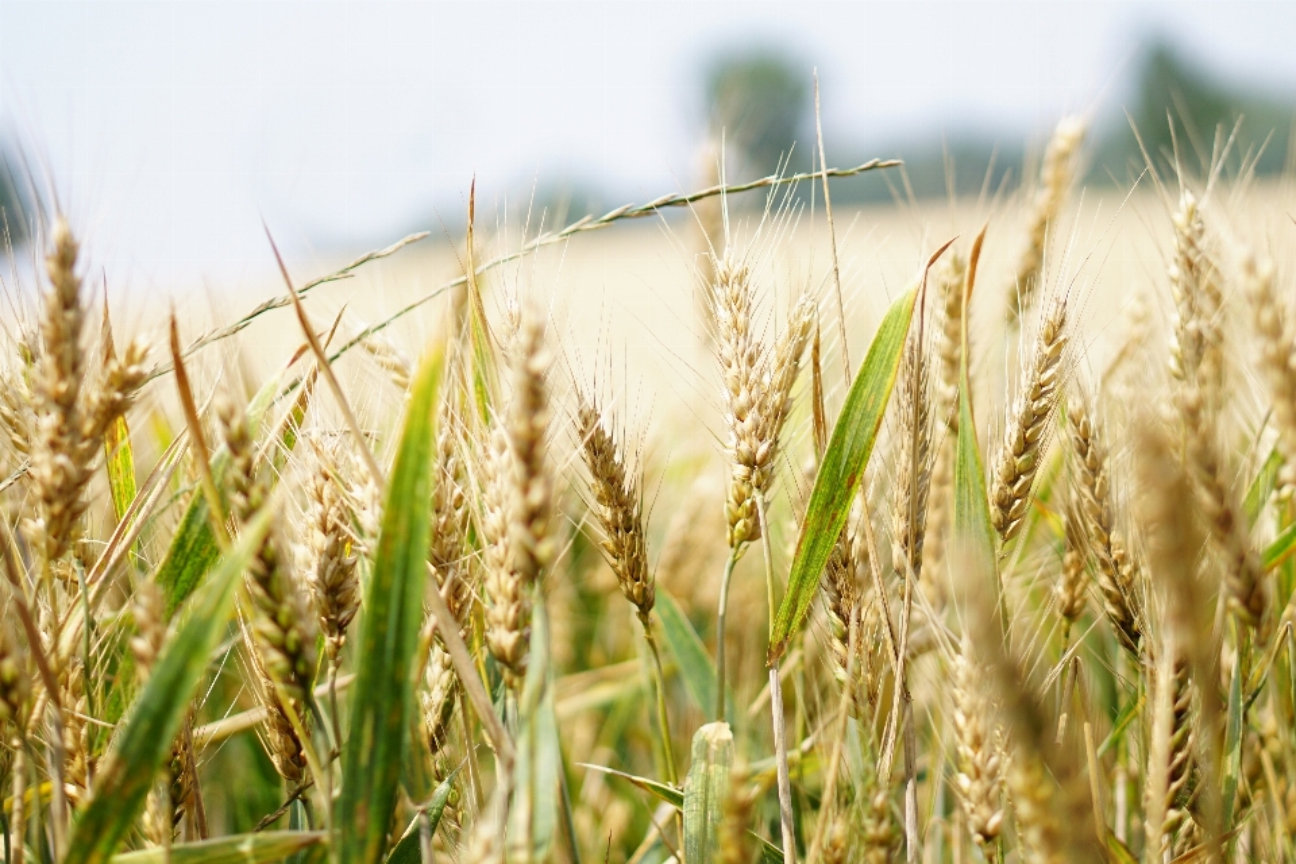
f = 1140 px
Query: How far off is the green stem at pixel 664,718 from whoever took this picture (centimeters)? A rough figure will do. Answer in a sentence.
Result: The distance from the camera to the green stem at pixel 664,718 is 41 centimetres.
Query: Whats the length of the wheat ear at pixel 1028,425
Give it in centimeters. A rough figure will do. Answer in a sentence.
Result: The span of the wheat ear at pixel 1028,425 along its longest direction is 9 centimetres.
